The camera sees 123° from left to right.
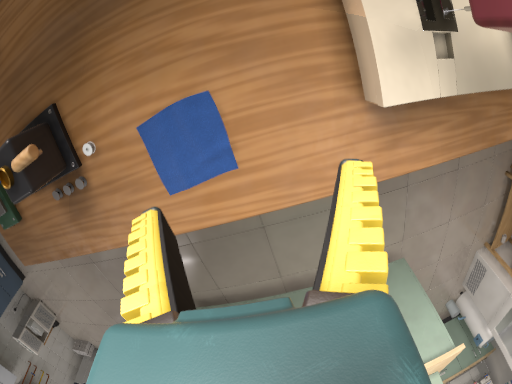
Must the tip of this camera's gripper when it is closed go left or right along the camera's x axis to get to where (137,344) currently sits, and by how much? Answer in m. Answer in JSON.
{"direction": "left", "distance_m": 0.026}

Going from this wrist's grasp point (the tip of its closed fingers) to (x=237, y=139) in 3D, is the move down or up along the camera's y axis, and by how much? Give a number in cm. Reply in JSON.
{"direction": "up", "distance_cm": 7.9}

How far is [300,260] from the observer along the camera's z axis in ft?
4.84

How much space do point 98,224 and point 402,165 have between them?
559mm

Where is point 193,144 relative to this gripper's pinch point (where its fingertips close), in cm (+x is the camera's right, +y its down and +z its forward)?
(-8.4, -7.4, 18.0)

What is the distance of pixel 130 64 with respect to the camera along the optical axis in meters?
0.26

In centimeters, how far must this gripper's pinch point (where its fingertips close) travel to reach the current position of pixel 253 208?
23.5

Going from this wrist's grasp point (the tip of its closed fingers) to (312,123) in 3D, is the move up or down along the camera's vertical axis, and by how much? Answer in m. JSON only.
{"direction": "up", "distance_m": 0.101}

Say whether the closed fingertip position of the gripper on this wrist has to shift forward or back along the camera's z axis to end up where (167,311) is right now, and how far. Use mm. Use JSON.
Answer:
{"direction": "back", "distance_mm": 73}

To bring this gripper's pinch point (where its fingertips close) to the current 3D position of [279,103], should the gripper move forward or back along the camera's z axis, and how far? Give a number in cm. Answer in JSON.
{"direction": "forward", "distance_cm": 15.8}

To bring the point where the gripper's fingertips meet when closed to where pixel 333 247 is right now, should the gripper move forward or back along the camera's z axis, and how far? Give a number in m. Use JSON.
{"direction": "back", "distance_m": 0.066}

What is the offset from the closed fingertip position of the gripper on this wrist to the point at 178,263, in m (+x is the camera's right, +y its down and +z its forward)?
(-0.036, 0.029, -0.028)

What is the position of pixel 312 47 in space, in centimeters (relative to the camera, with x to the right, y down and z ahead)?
(7.3, -18.6, 26.1)

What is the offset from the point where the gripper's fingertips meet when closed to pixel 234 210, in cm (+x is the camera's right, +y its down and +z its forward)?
(-3.1, 2.2, 23.5)

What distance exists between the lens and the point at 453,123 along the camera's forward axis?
304mm

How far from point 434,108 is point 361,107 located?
14.2 centimetres

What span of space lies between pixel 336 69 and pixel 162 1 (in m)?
0.25

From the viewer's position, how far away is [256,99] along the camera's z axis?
295mm

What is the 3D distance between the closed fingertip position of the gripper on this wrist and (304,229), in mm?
1263

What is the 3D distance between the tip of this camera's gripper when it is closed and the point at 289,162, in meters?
0.21
